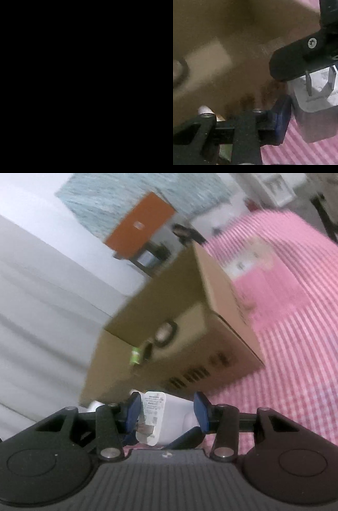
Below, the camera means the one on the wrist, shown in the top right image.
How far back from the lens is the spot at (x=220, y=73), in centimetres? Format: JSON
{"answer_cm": 20.6}
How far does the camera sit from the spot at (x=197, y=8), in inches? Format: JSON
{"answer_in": 15.0}
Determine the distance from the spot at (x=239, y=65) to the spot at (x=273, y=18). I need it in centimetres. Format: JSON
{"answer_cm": 14.0}
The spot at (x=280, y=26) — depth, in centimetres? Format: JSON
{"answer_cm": 31.5}
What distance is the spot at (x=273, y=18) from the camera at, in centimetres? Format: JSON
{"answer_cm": 32.4}
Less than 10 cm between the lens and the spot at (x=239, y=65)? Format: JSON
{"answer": false}
